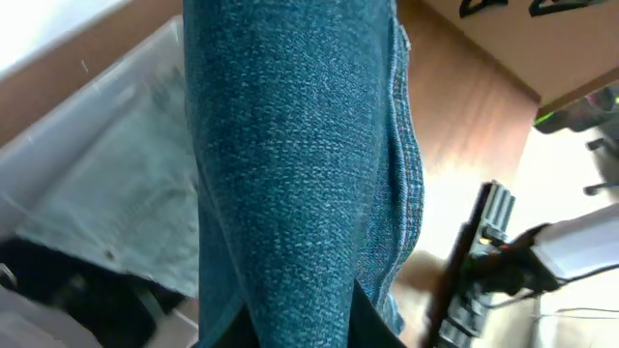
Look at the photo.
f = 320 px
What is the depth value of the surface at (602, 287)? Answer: 1.628 m
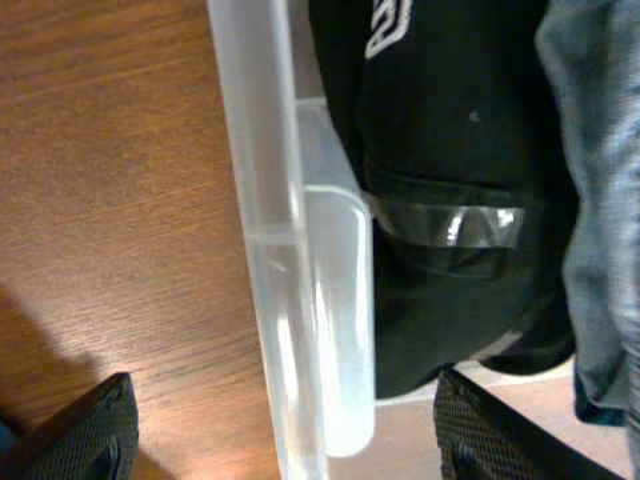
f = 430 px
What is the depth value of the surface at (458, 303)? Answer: 0.155 m
